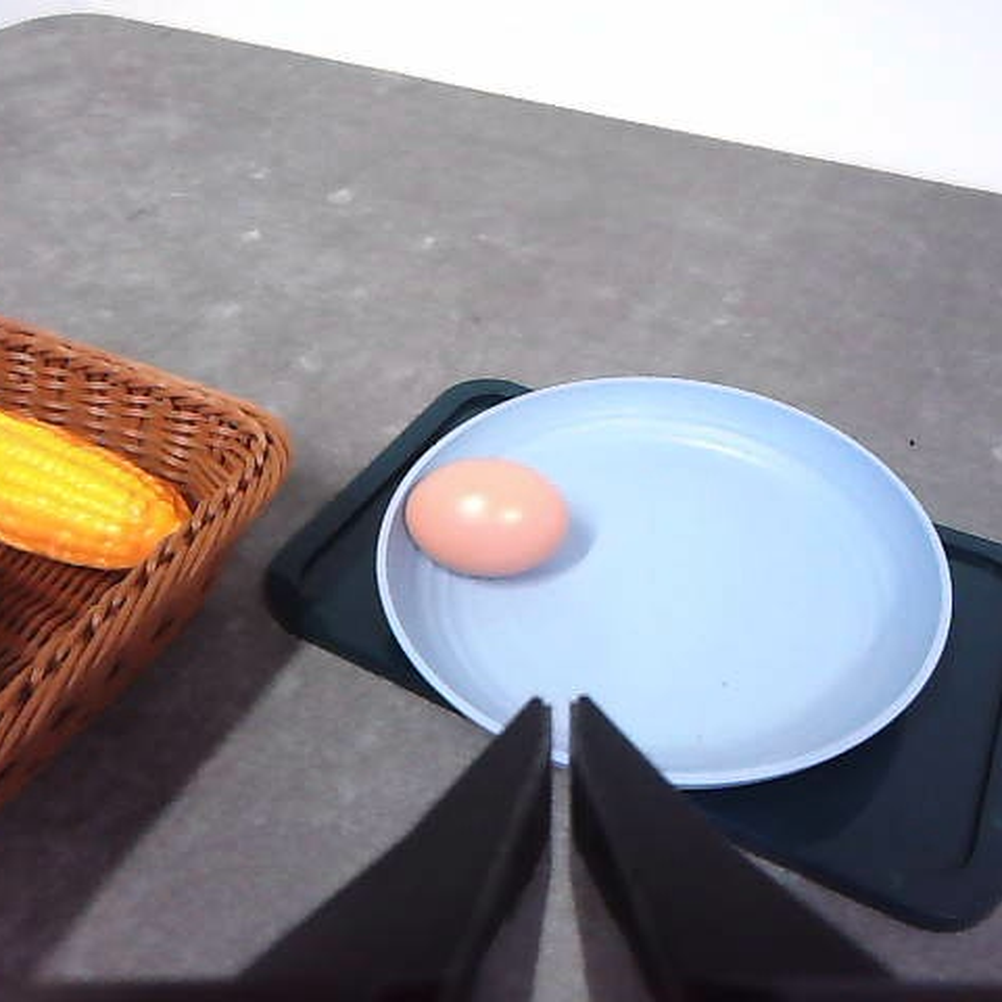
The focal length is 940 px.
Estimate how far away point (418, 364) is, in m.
0.467
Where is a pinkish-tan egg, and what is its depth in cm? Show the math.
Location: (485, 516)
Edges: (403, 517), (568, 517)
Span in the image = 568 - 403 = 165 px
Real span ≈ 5.9 cm
Distance from the camera = focal length × real span / span in the image = 940 × 5.9 / 165 = 33.6 cm
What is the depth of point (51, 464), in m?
0.323
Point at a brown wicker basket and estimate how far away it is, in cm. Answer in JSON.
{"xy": [186, 564], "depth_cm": 28.5}
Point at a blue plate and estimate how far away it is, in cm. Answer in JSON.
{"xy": [748, 585], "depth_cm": 35.2}
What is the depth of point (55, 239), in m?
0.546
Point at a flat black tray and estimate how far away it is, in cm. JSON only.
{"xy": [957, 817], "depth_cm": 29.2}
